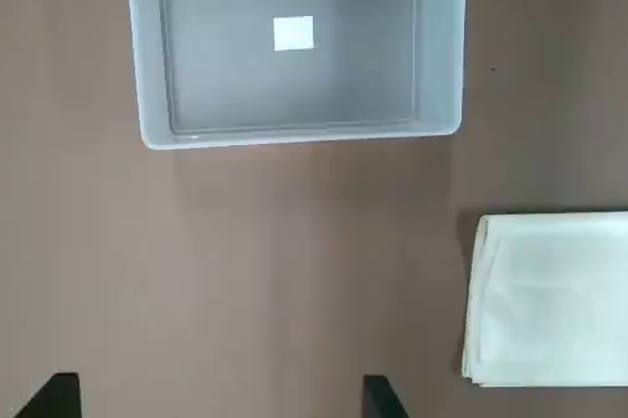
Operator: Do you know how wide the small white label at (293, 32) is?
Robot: Approximately 4.5 cm.
